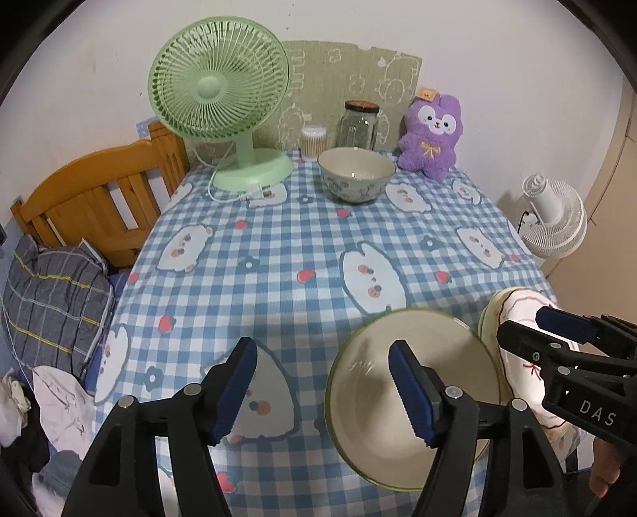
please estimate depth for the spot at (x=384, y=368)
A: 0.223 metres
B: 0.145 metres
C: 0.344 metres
B
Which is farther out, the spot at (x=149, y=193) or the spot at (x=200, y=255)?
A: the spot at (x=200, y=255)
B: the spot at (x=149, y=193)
B
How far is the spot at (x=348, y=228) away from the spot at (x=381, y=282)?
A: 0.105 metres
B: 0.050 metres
A
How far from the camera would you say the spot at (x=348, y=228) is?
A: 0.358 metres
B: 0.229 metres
A
